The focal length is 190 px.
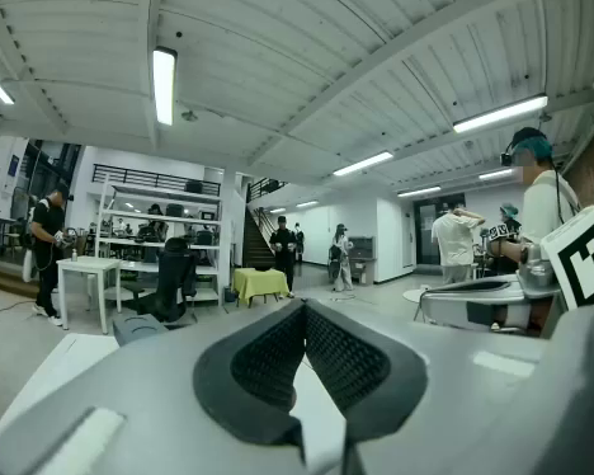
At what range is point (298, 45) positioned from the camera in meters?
1.23

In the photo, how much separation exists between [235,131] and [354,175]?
310.4cm

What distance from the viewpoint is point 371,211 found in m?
5.01

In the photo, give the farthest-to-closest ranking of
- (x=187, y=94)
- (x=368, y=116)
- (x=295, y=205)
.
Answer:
(x=295, y=205) > (x=368, y=116) > (x=187, y=94)

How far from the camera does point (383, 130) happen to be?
2.57 meters

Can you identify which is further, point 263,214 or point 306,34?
point 263,214

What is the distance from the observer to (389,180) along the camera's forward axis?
4.95m

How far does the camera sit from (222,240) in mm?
3461

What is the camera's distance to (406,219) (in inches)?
228.32

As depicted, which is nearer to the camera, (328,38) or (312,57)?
(328,38)

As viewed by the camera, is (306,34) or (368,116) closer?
(306,34)

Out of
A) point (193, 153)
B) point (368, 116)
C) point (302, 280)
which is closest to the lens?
point (368, 116)

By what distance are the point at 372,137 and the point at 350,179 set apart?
2067 millimetres

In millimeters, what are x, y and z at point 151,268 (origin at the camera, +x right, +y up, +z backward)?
(-2246, -541, -2618)

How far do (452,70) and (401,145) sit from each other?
1817 millimetres

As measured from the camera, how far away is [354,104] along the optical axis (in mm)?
2051

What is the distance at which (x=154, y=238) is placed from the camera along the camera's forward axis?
2705 millimetres

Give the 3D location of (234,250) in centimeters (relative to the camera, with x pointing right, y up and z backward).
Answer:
(-189.4, -42.6, -570.5)

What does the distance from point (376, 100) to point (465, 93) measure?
1174mm

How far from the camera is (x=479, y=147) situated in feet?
8.45

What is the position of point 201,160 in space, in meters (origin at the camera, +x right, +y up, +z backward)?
(-1.941, 1.490, -3.428)

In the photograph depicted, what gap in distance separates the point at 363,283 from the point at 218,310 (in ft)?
12.02

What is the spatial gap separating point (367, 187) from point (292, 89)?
385.8 centimetres
